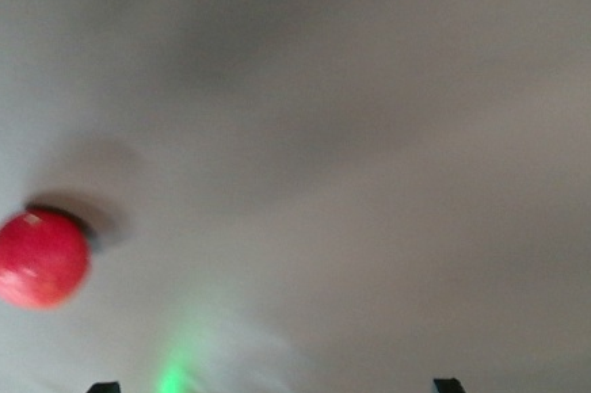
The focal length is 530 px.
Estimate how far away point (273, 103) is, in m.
0.31
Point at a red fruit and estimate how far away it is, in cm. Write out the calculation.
Pixel: (35, 259)
Opposite edges: (21, 306), (53, 211)
Span in the image = √((53 - 21)² + (306 - 211)²) = 100 px
True span ≈ 7.6 cm
Distance = focal length · true span / span in the image = 530 · 7.6 / 100 = 40.3 cm
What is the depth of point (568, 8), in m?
0.24
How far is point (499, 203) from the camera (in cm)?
35.1
